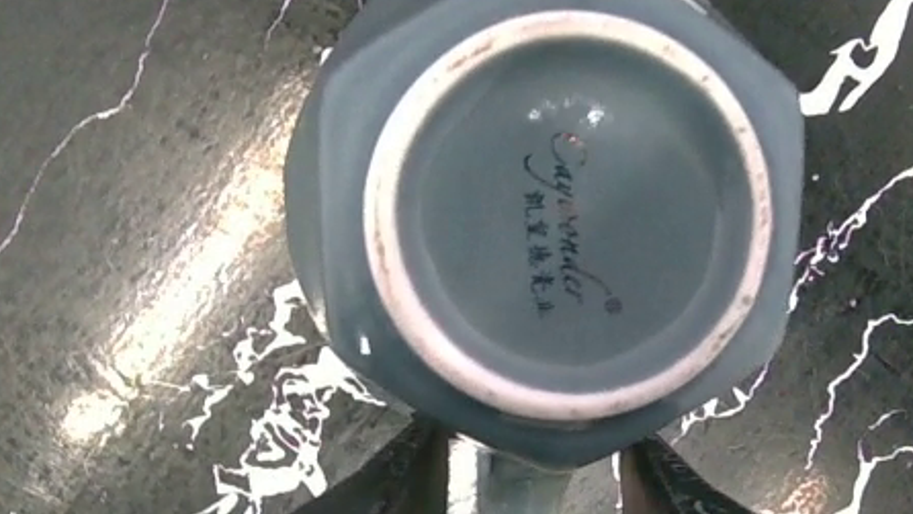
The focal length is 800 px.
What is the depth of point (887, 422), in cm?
22.4
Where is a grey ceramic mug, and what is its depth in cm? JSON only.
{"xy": [543, 160], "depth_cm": 8.9}
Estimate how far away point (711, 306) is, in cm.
9.4
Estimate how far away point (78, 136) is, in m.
0.184
